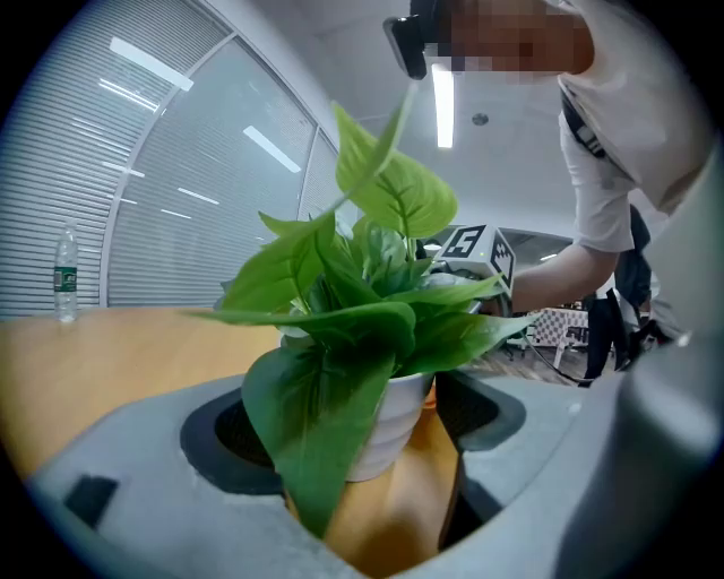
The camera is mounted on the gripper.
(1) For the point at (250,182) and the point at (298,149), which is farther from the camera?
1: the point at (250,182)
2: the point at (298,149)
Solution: 2
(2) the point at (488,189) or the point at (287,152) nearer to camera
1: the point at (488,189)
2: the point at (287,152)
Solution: 2
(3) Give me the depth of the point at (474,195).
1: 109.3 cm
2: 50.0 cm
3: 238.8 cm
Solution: 3
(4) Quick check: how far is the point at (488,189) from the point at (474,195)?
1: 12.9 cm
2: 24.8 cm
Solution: 2
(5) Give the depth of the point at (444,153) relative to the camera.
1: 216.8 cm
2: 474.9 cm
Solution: 1
